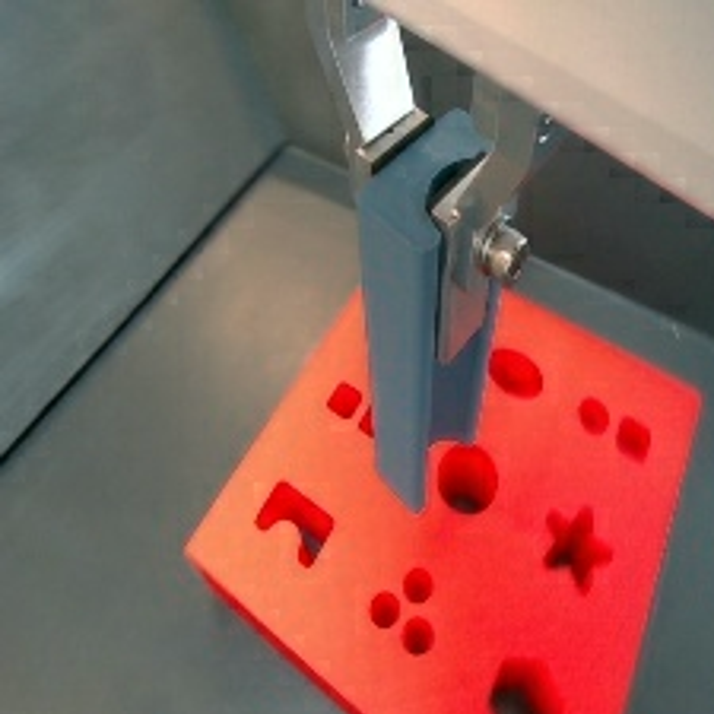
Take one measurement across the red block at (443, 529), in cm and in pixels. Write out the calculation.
Physical span ≈ 22.9 cm
Edges: (262, 434), (641, 633)
Apparent span = √((641 - 262)² + (633 - 434)²) = 428 px
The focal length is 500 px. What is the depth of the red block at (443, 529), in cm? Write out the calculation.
Distance = focal length · physical span / apparent span = 500 · 22.9 / 428 = 26.8 cm
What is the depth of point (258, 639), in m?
0.30
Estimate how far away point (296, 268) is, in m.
0.44
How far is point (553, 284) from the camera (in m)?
0.42
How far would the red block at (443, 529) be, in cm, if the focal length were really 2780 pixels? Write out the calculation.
Distance = focal length · physical span / apparent span = 2780 · 22.9 / 428 = 148.7 cm
